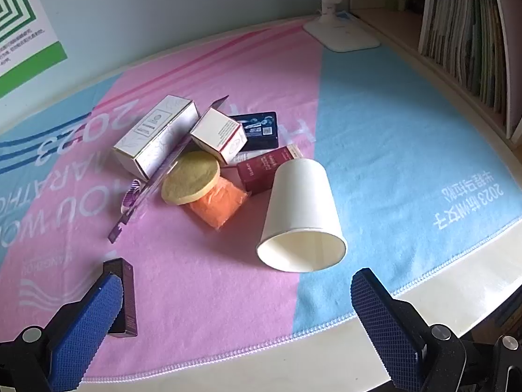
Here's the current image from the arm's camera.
Question: From the camera, how far is the white box at pixel (217, 133) in centimetres? Round it.
Answer: 29 cm.

Question: how wide is the white box at pixel (217, 133), more than 7 cm?
Answer: No.

Question: At what distance from the camera does the yellow round sponge at pixel (194, 175) appear in centimetres? Round it.
Answer: 31 cm.

